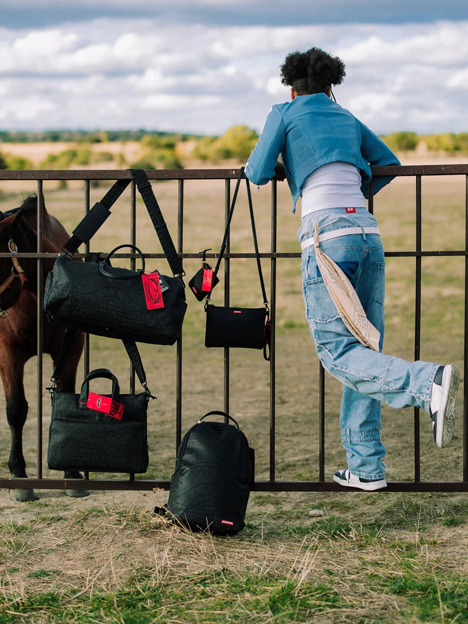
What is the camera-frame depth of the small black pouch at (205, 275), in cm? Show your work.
Edge pixels: (210, 249), (193, 293)
Actual span across the view ≈ 24.2 cm
Apparent span = sqrt((210 - 193)^2 + (293 - 249)^2) = 47 px
Focal length ≈ 690 px
Distance from the camera = focal length * actual span / apparent span = 690 * 24.2 / 47 = 355.3 cm
